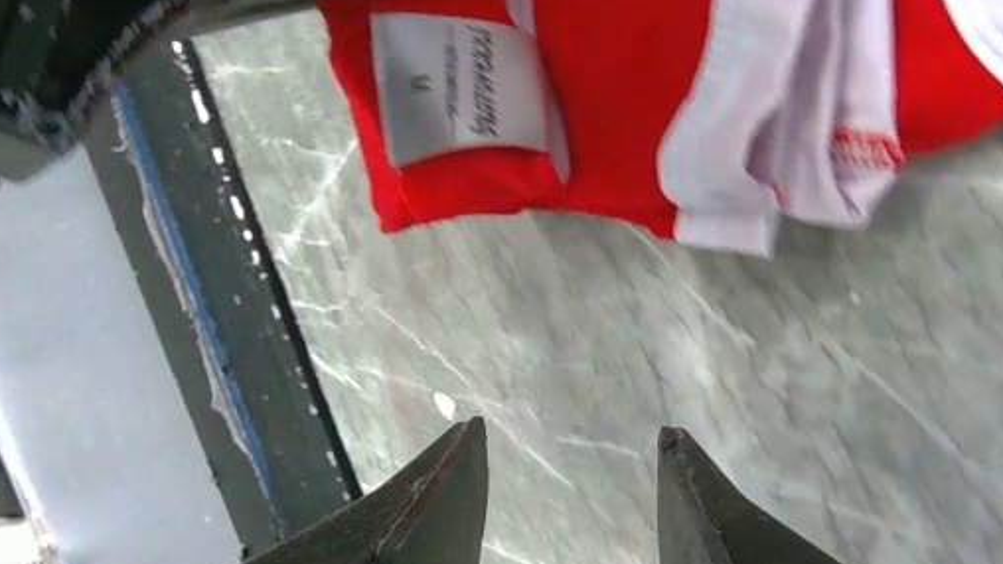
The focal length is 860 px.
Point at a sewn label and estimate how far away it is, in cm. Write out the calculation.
Position in the image: (459, 70)
Opposite edges: (377, 92), (542, 74)
Apparent size = sqrt((542 - 377)**2 + (92 - 74)**2) = 166 px
Physical size ~ 3.4 cm
Distance from the camera = focal length * physical size / apparent size = 860 * 3.4 / 166 = 17.6 cm
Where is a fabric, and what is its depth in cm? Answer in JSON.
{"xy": [796, 20], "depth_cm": 14.0}
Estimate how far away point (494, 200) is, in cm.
17.9
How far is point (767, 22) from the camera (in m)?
0.143
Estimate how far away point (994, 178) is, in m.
0.152
